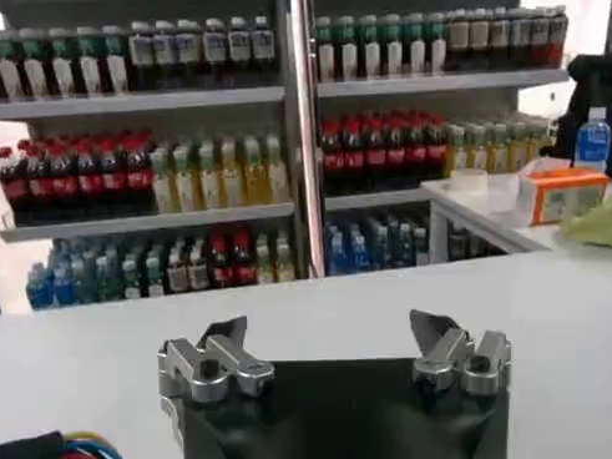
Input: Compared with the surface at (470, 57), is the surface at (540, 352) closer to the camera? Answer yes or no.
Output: yes
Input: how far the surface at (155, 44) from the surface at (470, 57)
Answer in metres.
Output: 1.00 metres
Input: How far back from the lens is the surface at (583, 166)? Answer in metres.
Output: 0.81 metres
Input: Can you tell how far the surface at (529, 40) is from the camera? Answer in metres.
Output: 1.34 metres
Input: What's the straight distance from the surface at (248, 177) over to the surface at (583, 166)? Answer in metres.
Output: 0.91 metres
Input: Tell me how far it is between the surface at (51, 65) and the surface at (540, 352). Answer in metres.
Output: 1.40 metres
